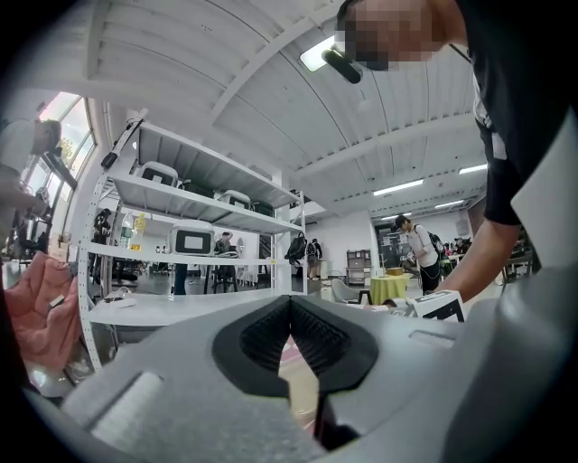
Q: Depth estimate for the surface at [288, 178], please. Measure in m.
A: 3.1 metres.
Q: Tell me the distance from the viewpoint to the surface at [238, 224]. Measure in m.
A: Roughly 1.7 metres from the viewpoint.
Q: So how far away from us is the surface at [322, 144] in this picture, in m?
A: Depth: 2.4 metres.
